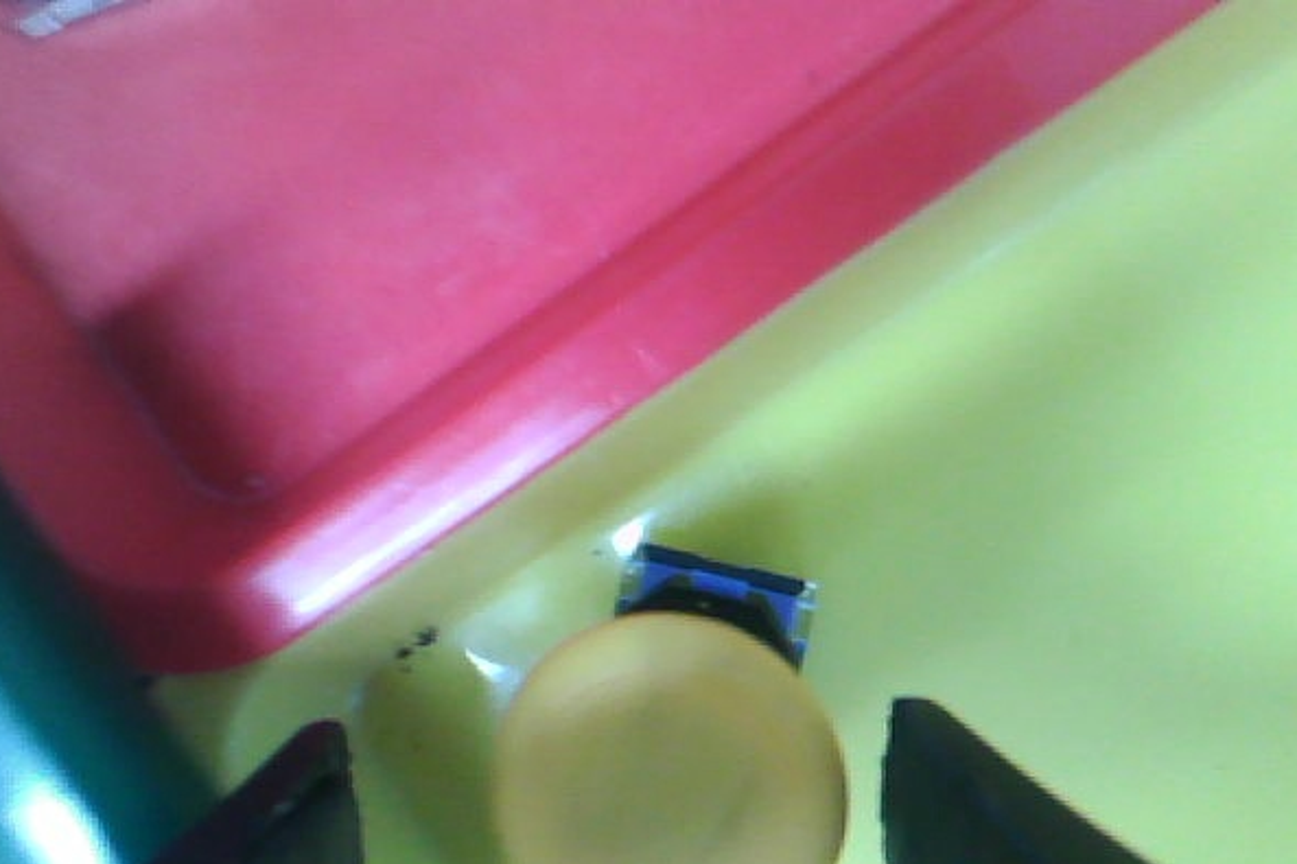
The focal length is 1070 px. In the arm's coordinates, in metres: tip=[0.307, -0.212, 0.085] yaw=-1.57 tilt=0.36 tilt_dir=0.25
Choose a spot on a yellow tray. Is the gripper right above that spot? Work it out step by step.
Yellow tray: at (1024, 432)
Where the gripper would land: (635, 795)
Offset right in the picture: about 0.059 m
Offset up in the picture: about 0.041 m
Picture right, in the arm's axes = (cos(yaw), sin(yaw)) = (cos(-1.57), sin(-1.57)) = (0.001, -1.000)
Picture up, in the arm's axes = (-sin(yaw), cos(yaw)) = (1.000, 0.001)
Move = offset right * picture right + offset up * picture up = 0.059 * (0.001, -1.000) + 0.041 * (1.000, 0.001) = (0.041, -0.059) m
Target = tip + move = (0.307, -0.212) + (0.041, -0.059) = (0.348, -0.271) m
Length of the move = sqrt(0.041^2 + (-0.059)^2) = 0.072 m
Lined up (within 0.02 m)? 0.072 >= 0.02, so no
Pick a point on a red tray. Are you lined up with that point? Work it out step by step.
Red tray: at (281, 274)
Where the gripper would land: (635, 795)
Offset right in the picture: about -0.064 m
Offset up in the picture: about 0.071 m
Picture right, in the arm's axes = (cos(yaw), sin(yaw)) = (cos(-1.57), sin(-1.57)) = (0.001, -1.000)
Picture up, in the arm's axes = (-sin(yaw), cos(yaw)) = (1.000, 0.001)
Move = offset right * picture right + offset up * picture up = -0.064 * (0.001, -1.000) + 0.071 * (1.000, 0.001) = (0.071, 0.064) m
Target = tip + move = (0.307, -0.212) + (0.071, 0.064) = (0.378, -0.148) m
Length of the move = sqrt(0.071^2 + 0.064^2) = 0.096 m
Lined up (within 0.02 m)? 0.096 >= 0.02, so no
